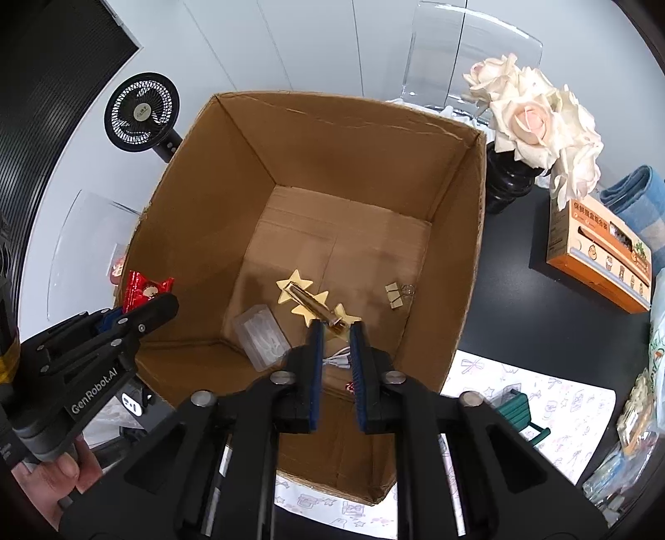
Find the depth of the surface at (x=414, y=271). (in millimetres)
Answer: About 343 millimetres
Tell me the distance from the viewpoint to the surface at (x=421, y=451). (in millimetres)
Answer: About 47 millimetres
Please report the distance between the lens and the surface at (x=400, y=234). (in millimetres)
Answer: About 358 millimetres
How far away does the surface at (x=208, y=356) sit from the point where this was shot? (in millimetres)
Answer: About 291 millimetres
